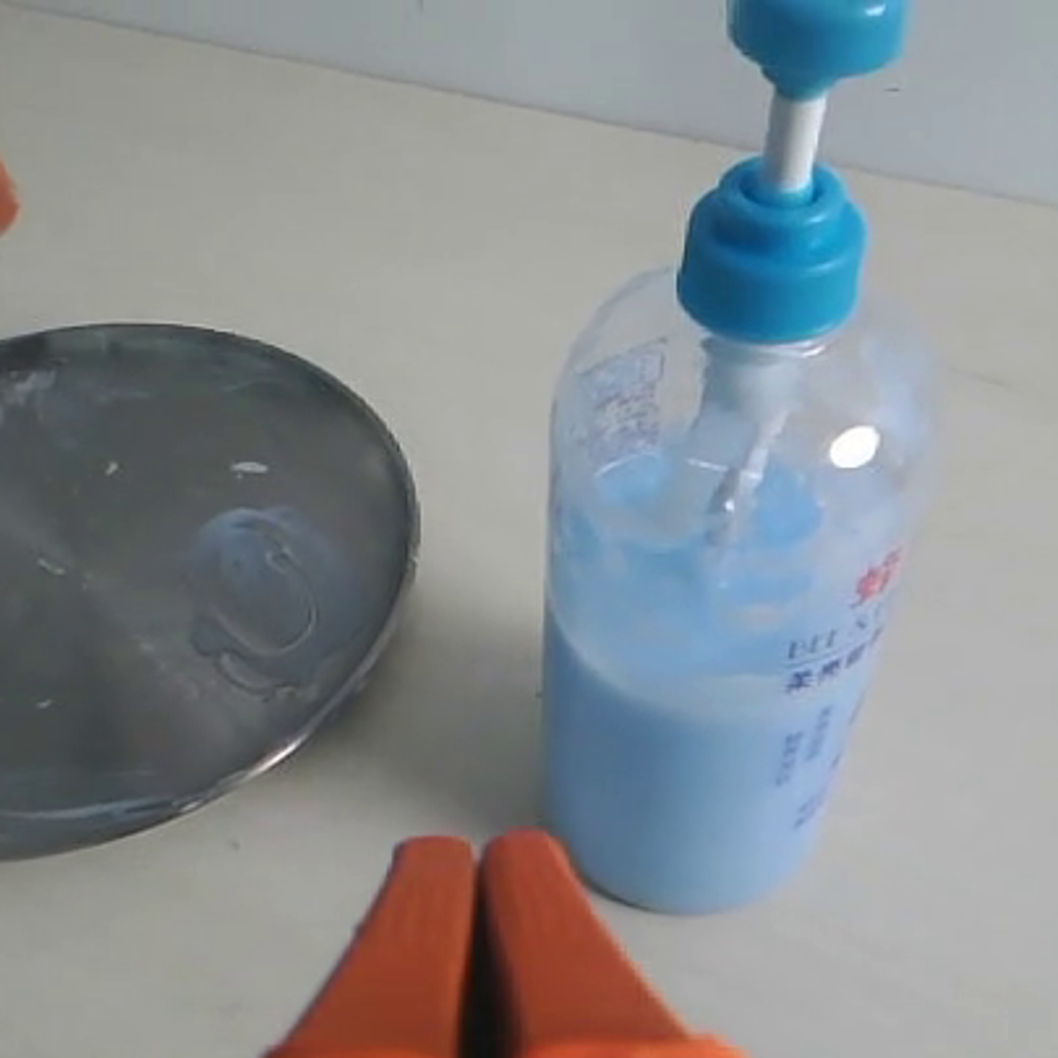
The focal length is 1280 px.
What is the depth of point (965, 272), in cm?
58.8
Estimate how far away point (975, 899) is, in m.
0.39
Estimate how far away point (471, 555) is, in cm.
48.6
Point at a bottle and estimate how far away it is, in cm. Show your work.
Pixel: (727, 628)
Edge pixels: (549, 451), (920, 460)
Size in the image = √((920 − 549)² + (460 − 451)²) = 371 px
Real size ≈ 8.1 cm
Distance from the camera = focal length × real size ÷ size in the image = 1280 × 8.1 ÷ 371 = 27.9 cm
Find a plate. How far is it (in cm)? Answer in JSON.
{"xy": [22, 589], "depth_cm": 47.5}
